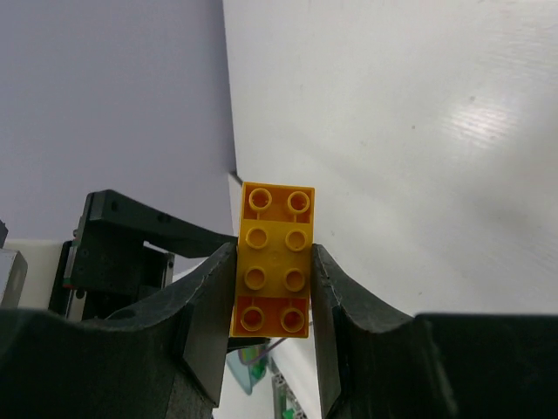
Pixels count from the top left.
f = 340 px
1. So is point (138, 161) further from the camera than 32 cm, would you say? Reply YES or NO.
YES
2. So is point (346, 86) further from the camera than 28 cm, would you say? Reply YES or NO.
YES
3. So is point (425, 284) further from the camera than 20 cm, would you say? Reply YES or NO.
YES
